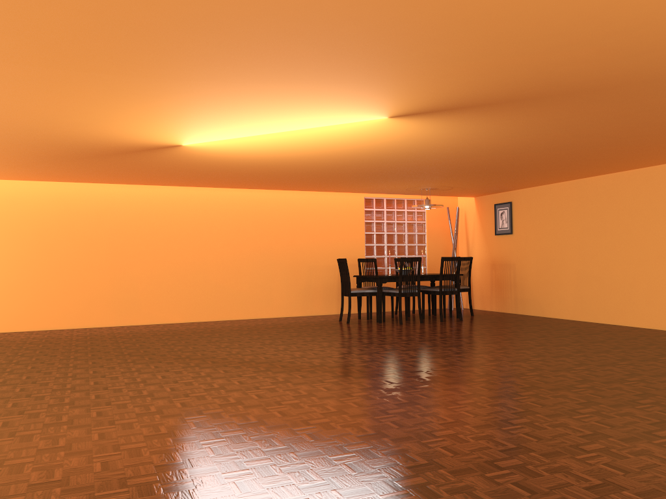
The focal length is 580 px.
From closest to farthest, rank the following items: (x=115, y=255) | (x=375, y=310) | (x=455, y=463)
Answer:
(x=455, y=463) → (x=115, y=255) → (x=375, y=310)

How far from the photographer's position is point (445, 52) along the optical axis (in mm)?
2657

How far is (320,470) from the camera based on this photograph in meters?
2.09

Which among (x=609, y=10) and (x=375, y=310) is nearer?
(x=609, y=10)

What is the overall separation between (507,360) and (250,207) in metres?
4.53

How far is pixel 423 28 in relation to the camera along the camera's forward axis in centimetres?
238

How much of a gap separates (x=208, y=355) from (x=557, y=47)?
3.49 meters

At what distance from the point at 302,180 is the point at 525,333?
2.98 m

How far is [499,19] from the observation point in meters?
2.30

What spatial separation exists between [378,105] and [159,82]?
51.0 inches

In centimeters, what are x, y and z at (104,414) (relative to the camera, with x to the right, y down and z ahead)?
(-116, 84, 294)

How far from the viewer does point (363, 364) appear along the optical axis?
4.23 m

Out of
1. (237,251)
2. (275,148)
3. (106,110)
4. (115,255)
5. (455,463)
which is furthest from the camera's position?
(237,251)

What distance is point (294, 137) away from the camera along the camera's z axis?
440 cm

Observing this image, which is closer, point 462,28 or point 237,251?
point 462,28

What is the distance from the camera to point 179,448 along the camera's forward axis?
2.37 m

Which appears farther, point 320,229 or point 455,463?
point 320,229

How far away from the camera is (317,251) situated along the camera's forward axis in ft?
27.0

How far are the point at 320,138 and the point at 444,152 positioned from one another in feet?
4.13

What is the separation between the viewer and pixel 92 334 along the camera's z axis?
248 inches

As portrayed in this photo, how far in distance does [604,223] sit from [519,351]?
8.98 ft

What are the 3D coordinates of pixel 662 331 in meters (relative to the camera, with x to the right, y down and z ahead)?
(3.37, 0.83, 5.90)

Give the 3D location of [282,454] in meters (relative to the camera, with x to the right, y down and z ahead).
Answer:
(-0.20, 0.81, 2.28)
